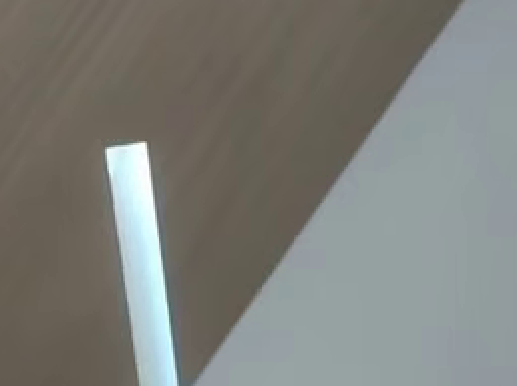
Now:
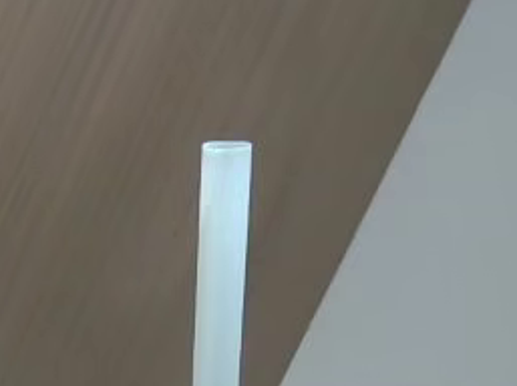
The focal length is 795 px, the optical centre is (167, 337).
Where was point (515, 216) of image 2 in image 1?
[407, 309]
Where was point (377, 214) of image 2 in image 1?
[277, 284]
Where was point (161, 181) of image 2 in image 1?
[93, 215]
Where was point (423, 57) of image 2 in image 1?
[345, 142]
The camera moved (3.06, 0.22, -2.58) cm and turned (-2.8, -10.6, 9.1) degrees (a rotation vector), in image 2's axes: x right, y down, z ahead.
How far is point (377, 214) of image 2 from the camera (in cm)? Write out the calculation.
Same point in image 1: (277, 284)
Lens distortion: small
With the camera's turn undone = (277, 284) rotated by (2.8, 10.6, -9.1) degrees = (419, 212)
Disparity in x = 419 − 377 = 42 px
Pixels from centre = 419 − 167 = 252 px
Depth = (focal length × move right − pixels from centre × move ahead) / disparity = (795 × 3.06 − 252 × (-2.58)) / 42 = (2432.7 − (-650.16)) / 42 = 3082.86 / 42 = 73.4 cm
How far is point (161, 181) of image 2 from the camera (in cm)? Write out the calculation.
Same point in image 1: (93, 215)
Lens distortion: small
With the camera's turn undone = (93, 215) rotated by (2.8, 10.6, -9.1) degrees = (218, 177)
Disparity in x = 218 − 161 = 57 px
Pixels from centre = 218 − 167 = 51 px
Depth = (focal length × move right − pixels from centre × move ahead) / disparity = (795 × 3.06 − 51 × (-2.58)) / 57 = (2432.7 − (-131.58)) / 57 = 2564.28 / 57 = 45.0 cm
